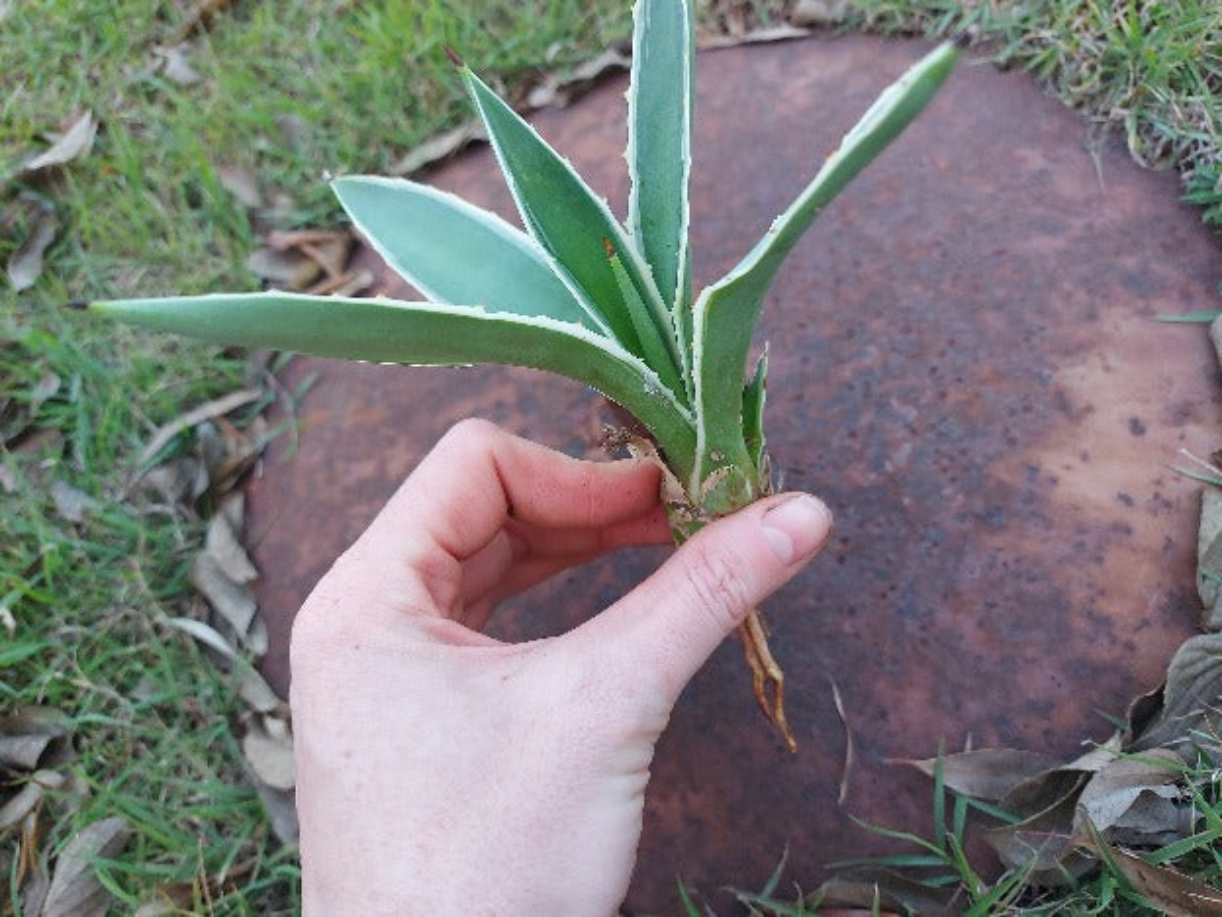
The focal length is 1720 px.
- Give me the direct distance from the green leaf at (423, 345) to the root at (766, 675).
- 13.4 centimetres
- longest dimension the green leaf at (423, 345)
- 11.9 centimetres
